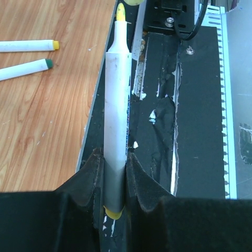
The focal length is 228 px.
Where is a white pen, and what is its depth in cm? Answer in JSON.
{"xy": [117, 105], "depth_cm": 10.6}
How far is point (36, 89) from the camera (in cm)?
26.8
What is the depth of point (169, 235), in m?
0.031
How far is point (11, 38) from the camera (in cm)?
29.9
